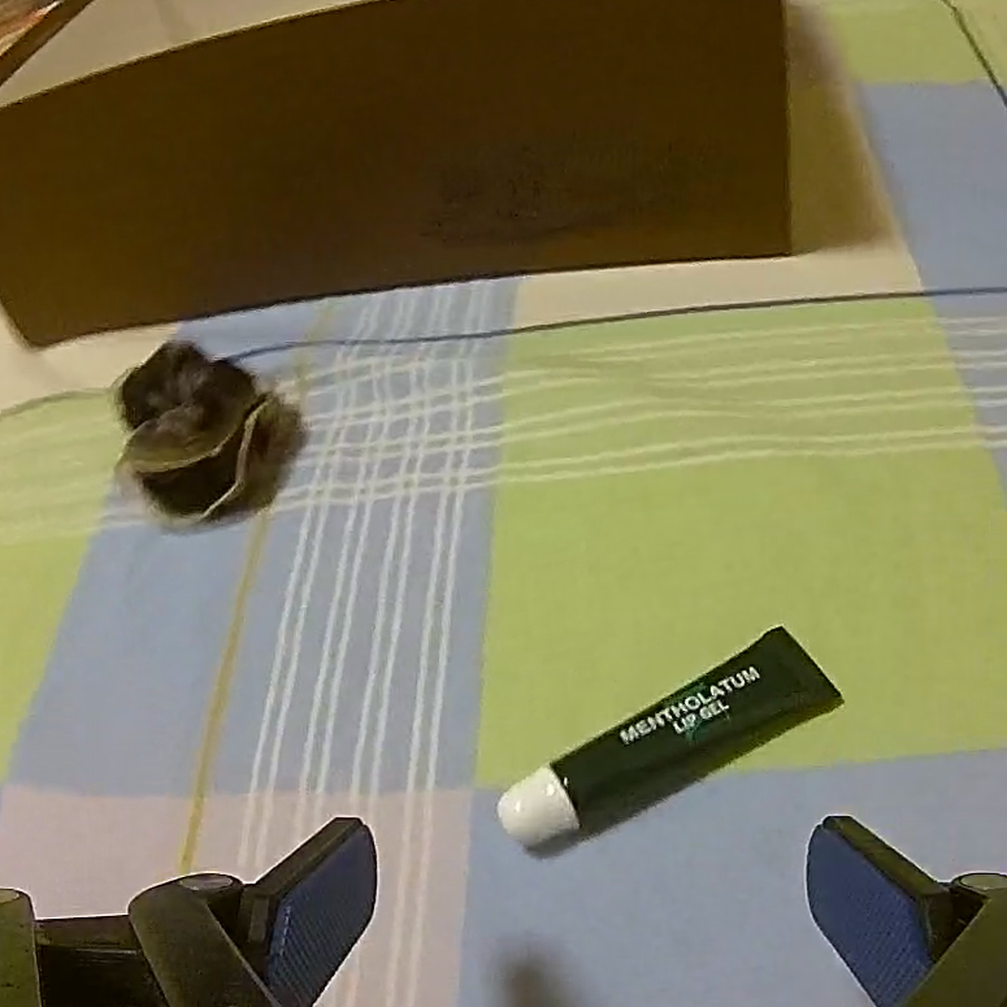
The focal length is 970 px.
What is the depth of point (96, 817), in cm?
23.8
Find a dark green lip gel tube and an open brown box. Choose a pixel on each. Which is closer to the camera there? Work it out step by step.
Dark green lip gel tube: at (671, 737), depth ≈ 21.6 cm
Open brown box: at (390, 181), depth ≈ 31.4 cm
Comparison: 21.6 < 31.4
Closer: dark green lip gel tube
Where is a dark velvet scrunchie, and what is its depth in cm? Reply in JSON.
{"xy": [207, 448], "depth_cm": 27.8}
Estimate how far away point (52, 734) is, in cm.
25.7
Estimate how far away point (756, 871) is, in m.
0.206
